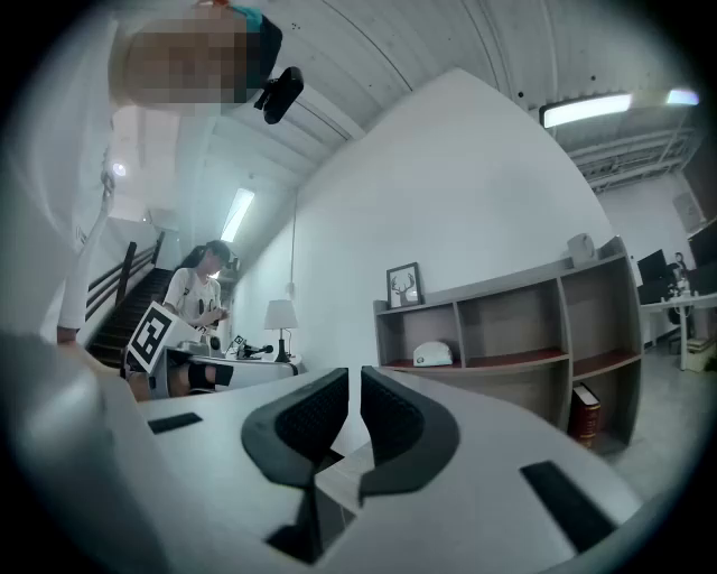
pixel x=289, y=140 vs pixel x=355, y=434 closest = pixel x=355, y=434
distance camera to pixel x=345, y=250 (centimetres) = 106.3
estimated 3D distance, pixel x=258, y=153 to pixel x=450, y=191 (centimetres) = 182.4
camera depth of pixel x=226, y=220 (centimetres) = 168.2
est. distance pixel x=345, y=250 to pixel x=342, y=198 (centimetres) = 43.8
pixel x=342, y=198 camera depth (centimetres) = 117.8
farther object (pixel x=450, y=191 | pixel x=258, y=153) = pixel x=258, y=153
